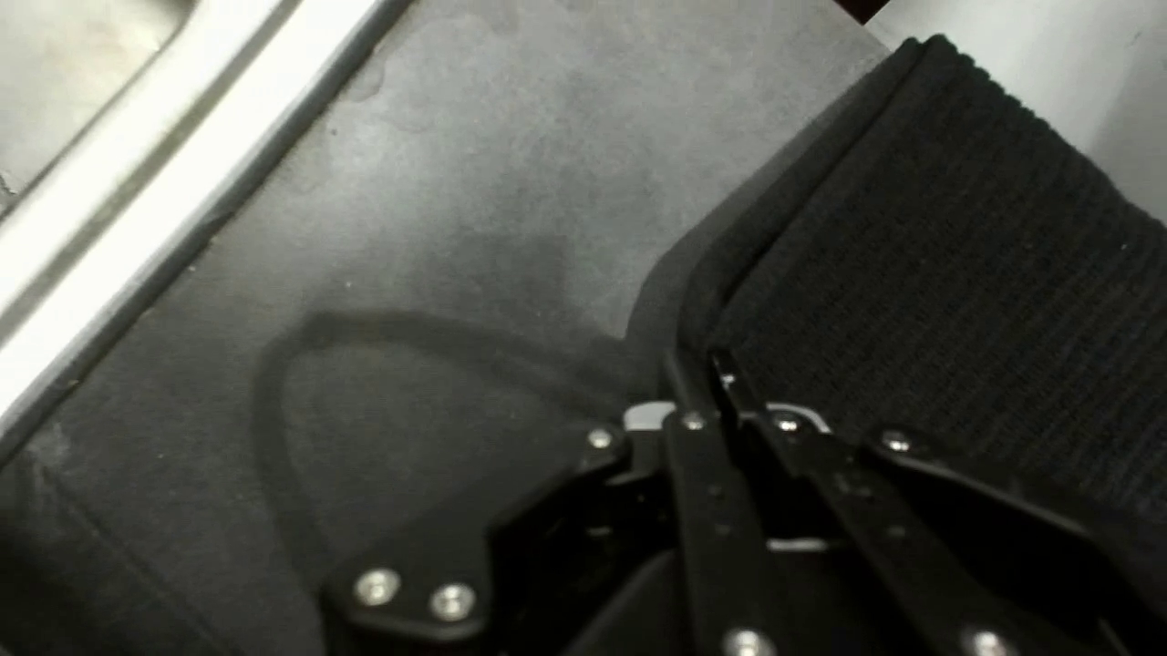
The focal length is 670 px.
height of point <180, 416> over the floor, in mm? 0 mm
